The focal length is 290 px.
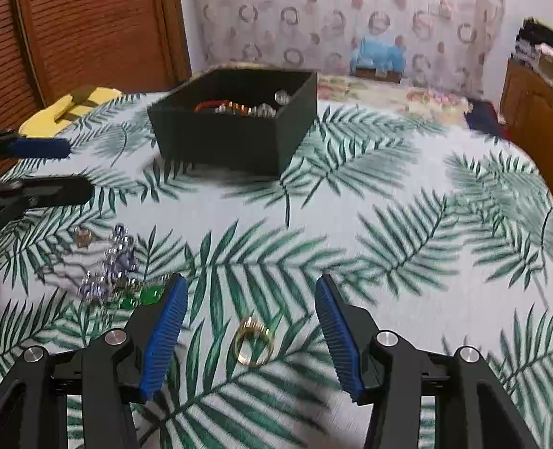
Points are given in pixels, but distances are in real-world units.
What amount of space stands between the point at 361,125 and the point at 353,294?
0.21 meters

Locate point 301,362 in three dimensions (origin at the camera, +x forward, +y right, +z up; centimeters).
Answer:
(13.4, 1.3, -6.8)

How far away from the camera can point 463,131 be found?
29.0cm

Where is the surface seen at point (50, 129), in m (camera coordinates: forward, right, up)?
(0.525, -0.545, 0.228)

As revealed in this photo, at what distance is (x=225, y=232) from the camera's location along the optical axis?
198mm

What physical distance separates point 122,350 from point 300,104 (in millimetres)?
236

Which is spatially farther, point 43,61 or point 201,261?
point 43,61

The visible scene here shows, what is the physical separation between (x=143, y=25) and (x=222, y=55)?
1.18 m

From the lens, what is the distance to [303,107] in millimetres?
254

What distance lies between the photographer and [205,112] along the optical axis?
0.21 m

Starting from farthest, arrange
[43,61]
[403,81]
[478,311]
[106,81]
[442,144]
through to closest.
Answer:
[403,81] > [106,81] > [43,61] > [442,144] > [478,311]

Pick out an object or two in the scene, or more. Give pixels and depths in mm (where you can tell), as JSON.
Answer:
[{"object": "black box", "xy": [239, 122], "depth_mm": 210}, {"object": "bed", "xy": [419, 193], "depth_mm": 218}, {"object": "larger gold ring", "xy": [254, 342]}]

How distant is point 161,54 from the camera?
3.755 ft

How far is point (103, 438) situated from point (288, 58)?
7.461 feet

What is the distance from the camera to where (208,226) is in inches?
7.98

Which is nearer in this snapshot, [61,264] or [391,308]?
[391,308]

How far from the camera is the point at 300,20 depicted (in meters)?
1.69

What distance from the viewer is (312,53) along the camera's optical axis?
1846mm
